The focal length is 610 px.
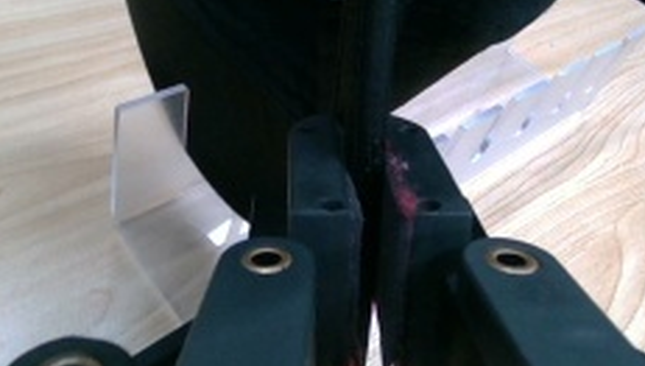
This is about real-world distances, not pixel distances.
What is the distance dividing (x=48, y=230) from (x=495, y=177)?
0.719ft

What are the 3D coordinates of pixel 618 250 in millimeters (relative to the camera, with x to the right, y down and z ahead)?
(149, 33, 316)

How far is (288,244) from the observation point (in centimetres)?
7.6

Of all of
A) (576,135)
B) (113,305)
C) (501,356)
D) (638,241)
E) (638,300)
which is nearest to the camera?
(501,356)

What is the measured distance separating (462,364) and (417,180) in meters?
0.03

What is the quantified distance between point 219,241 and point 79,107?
0.10 metres

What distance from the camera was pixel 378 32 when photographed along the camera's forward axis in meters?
0.08

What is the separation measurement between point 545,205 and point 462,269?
26.7 centimetres

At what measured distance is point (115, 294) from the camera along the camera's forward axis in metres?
0.23

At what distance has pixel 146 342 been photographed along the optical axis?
0.22 m

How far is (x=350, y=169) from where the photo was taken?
0.302 ft

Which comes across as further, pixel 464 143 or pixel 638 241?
pixel 638 241

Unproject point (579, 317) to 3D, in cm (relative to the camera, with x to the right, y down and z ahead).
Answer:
(2.6, 1.4, 6.4)

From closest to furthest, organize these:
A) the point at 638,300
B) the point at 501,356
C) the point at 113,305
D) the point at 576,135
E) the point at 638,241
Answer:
the point at 501,356 → the point at 113,305 → the point at 638,300 → the point at 638,241 → the point at 576,135

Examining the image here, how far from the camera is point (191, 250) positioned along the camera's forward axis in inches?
9.62

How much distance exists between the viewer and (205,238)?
250 millimetres

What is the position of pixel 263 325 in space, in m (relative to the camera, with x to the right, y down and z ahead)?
(-0.006, 0.014, 0.062)

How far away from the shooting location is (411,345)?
8.5 cm

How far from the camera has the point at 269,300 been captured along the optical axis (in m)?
0.07

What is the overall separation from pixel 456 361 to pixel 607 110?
36.4cm

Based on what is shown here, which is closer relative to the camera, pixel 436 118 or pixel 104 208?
pixel 104 208

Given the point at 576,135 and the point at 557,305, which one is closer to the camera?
the point at 557,305

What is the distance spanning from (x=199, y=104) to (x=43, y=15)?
161 millimetres
